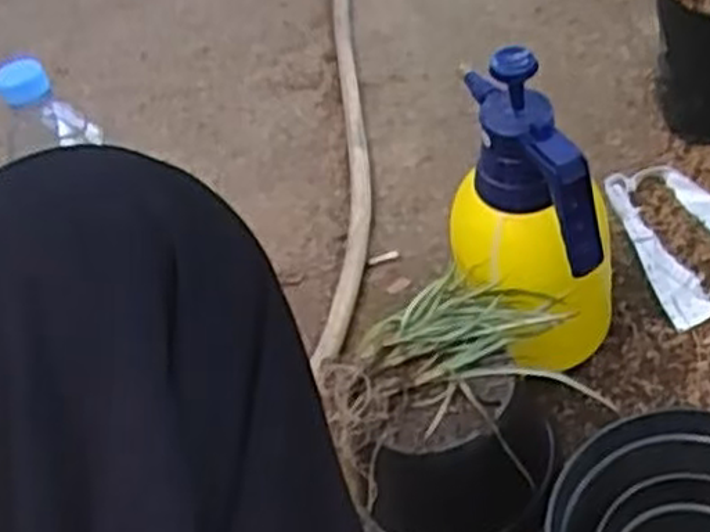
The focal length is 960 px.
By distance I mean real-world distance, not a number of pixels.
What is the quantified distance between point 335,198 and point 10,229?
67.5 centimetres

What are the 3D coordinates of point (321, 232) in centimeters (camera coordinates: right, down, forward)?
(-3.1, -3.7, 103.6)

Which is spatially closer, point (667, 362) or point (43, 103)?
point (43, 103)

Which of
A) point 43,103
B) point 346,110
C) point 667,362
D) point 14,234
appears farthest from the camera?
point 346,110

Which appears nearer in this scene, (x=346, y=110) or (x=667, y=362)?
(x=667, y=362)

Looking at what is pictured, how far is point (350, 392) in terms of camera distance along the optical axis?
27.94 inches

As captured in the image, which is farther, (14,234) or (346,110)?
(346,110)

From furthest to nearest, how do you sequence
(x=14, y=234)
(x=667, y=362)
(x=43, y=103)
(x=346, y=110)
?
(x=346, y=110) → (x=667, y=362) → (x=43, y=103) → (x=14, y=234)

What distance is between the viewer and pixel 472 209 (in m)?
0.75

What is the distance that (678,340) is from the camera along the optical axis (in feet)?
2.76

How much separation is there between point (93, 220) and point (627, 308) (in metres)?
0.60

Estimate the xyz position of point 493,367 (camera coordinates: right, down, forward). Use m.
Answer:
(0.103, 0.075, 0.703)

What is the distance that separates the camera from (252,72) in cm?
125.5

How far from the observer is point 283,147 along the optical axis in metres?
1.17

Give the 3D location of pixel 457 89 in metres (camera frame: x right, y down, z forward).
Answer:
(0.124, -0.214, 1.148)

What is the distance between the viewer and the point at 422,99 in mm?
1158

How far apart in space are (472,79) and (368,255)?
305 mm

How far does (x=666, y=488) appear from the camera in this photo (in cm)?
61.8

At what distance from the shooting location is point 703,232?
2.951 feet

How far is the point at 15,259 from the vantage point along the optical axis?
0.40 m

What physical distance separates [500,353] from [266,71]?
2.170 ft

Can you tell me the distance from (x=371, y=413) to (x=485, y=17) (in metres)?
0.72

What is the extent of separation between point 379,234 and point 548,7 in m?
0.45
